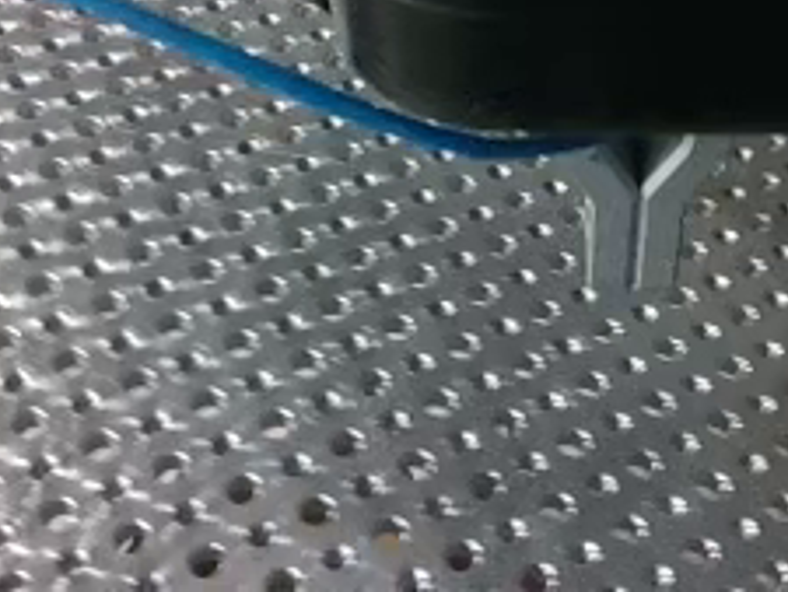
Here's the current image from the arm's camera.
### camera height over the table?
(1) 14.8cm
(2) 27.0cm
2

